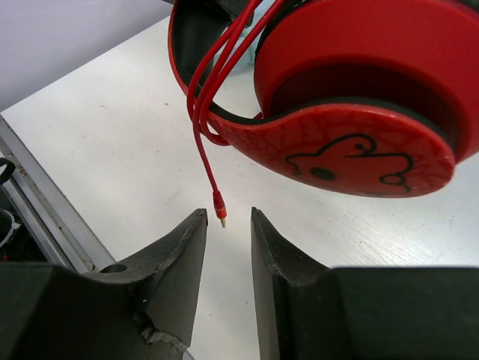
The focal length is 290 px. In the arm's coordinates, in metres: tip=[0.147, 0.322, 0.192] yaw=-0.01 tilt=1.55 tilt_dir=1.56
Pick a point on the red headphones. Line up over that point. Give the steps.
Red headphones: at (367, 84)
Where the gripper would land: (258, 310)
Gap right in the picture ≈ 0.054 m
Gap up in the picture ≈ -0.003 m
Picture right, in the arm's axes = (cos(yaw), sin(yaw)) = (cos(-0.01), sin(-0.01)) = (1.000, -0.010)
Picture up, in the arm's axes = (-sin(yaw), cos(yaw)) = (0.010, 1.000)
Move = gap right * picture right + gap up * picture up = 0.054 * (1.000, -0.010) + (-0.003) * (0.010, 1.000) = (0.054, -0.004) m
Target = tip + move = (0.147, 0.322) + (0.054, -0.004) = (0.201, 0.318) m
Distance to move = sqrt(0.054^2 + (-0.004)^2) = 0.054 m
Lined up before the move (within 0.02 m)? 0.054 >= 0.02, so no
